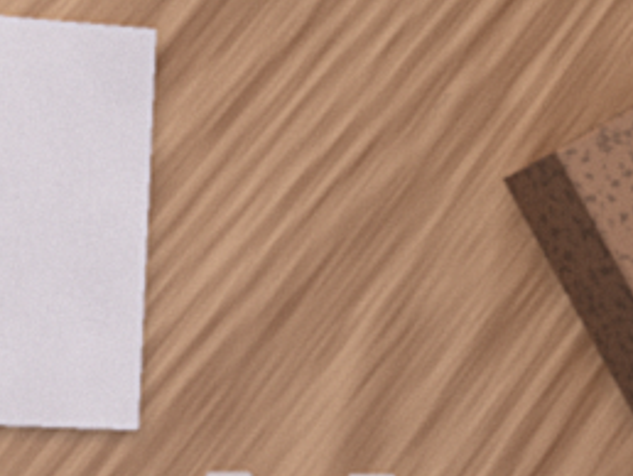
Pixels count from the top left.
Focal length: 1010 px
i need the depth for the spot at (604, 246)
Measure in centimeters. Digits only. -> 21.0
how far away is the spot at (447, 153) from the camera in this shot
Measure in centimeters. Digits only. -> 23.5
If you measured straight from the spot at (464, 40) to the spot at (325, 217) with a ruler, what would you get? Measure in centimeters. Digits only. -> 5.3
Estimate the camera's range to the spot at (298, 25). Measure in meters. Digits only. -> 0.232
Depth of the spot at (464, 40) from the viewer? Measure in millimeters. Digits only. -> 240
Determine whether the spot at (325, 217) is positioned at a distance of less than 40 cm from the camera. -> yes
